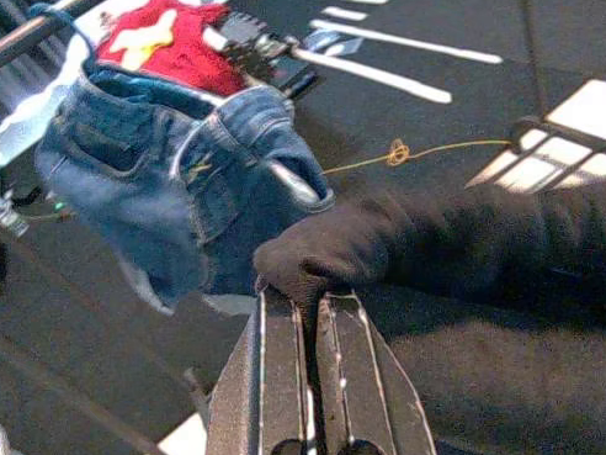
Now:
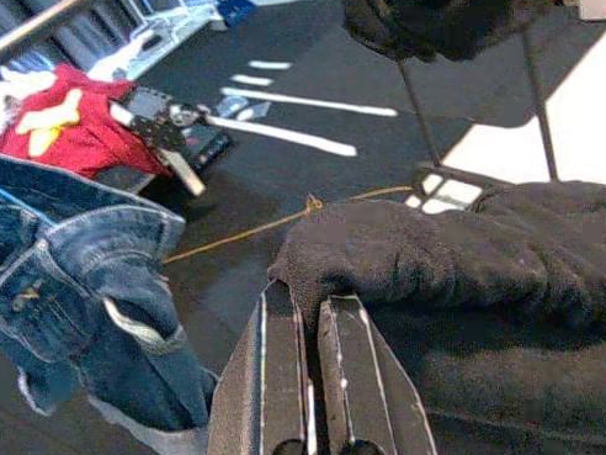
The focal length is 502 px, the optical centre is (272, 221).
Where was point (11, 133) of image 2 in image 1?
[105, 50]
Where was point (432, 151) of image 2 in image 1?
[539, 104]
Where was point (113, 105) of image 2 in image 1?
[207, 28]
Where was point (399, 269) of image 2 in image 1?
on the gripper
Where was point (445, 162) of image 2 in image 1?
[551, 118]
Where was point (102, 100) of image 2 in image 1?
[197, 22]
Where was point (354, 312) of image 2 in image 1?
on the gripper
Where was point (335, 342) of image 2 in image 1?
on the gripper
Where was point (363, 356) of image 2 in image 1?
on the gripper
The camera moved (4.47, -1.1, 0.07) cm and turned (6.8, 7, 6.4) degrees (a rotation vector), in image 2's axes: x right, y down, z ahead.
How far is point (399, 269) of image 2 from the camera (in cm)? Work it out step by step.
In image 1: it moves with the camera, so can't triangulate
Depth ≈ 10.6 cm
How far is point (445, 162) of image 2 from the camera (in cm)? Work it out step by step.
In image 1: (551, 118)
Lens distortion: small
Corrected for the turn = (551, 118) rotated by (-6.8, -7, -6.4) degrees = (462, 158)
Disparity in x = 462 - 445 = 17 px
Pixels from centre = 462 - 272 = 190 px
Depth = (focal length * move right - pixels from centre * move ahead) / disparity = (502 * 4.47 - 190 * 0.07) / 17 = (2243.94 - 13.3) / 17 = 2230.64 / 17 = 131.2 cm
